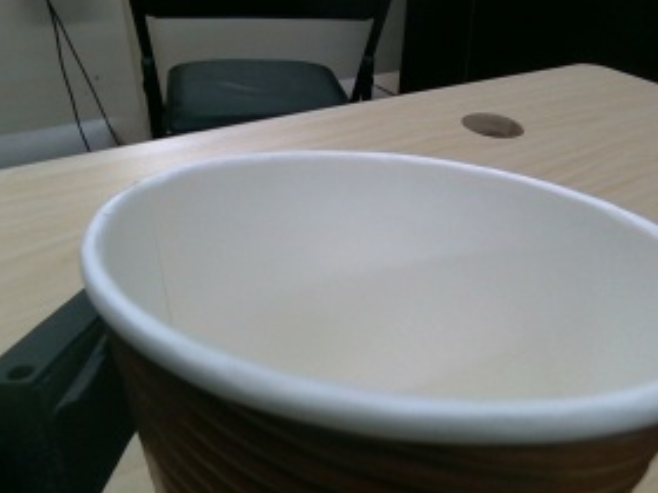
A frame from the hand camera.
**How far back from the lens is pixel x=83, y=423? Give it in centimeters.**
6.7

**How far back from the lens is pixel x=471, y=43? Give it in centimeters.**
140.6

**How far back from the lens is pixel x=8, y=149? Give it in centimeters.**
129.1

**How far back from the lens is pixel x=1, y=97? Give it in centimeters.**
124.4

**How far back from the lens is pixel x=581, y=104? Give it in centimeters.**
46.5

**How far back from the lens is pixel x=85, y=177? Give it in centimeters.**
30.9

